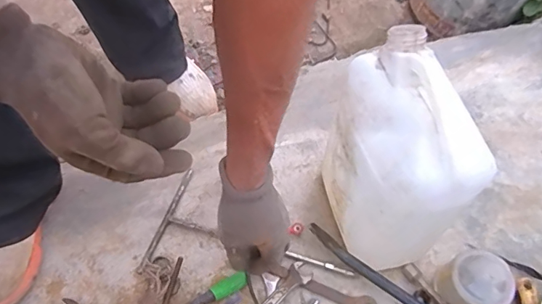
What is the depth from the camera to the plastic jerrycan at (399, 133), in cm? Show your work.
Edges: (349, 65), (441, 237)
Physical size parallel to the image plane ≈ 24.0 cm
Size in the image = √((441 − 349)² + (237 − 65)²) = 195 px
Focal length ≈ 460 px
Depth = focal length × physical size / size in the image = 460 × 24.0 / 195 = 56.6 cm
